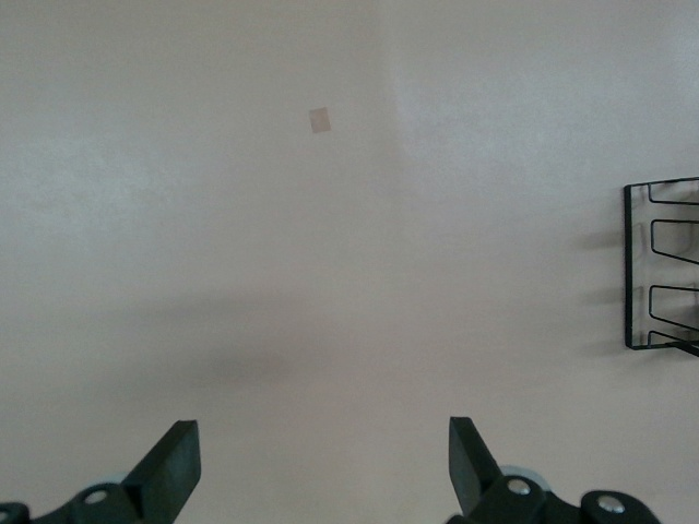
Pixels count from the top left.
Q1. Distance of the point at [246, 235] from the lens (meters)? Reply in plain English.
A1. The z-distance from the camera to the point at [246, 235] is 0.572 meters.

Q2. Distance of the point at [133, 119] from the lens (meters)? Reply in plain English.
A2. The z-distance from the camera to the point at [133, 119] is 0.552 meters.

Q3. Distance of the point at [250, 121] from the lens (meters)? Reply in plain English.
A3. The z-distance from the camera to the point at [250, 121] is 0.551 meters.

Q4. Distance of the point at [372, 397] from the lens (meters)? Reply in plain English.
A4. The z-distance from the camera to the point at [372, 397] is 0.602 meters.

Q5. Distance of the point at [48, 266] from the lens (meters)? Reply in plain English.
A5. The z-distance from the camera to the point at [48, 266] is 0.580 meters.

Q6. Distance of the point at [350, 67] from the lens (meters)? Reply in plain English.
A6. The z-distance from the camera to the point at [350, 67] is 0.540 meters.

